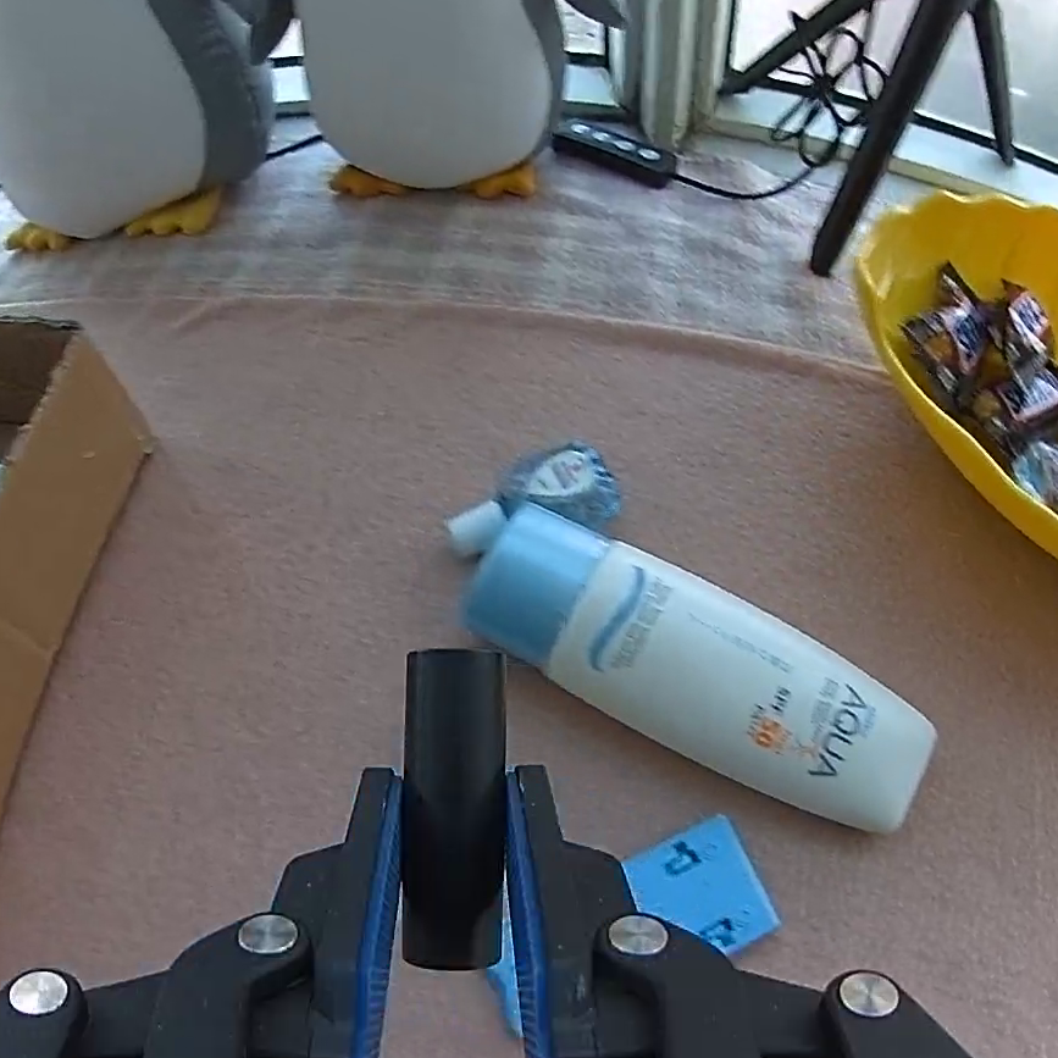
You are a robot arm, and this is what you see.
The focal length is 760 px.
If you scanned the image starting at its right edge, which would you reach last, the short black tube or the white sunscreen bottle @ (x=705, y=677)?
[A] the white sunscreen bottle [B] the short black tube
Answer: B
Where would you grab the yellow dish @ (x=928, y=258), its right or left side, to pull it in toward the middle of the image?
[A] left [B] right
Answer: A
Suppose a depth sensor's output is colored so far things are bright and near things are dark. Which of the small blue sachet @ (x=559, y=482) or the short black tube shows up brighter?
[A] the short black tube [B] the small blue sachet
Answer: B
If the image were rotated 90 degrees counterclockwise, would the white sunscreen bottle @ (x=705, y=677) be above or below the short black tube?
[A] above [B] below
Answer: A
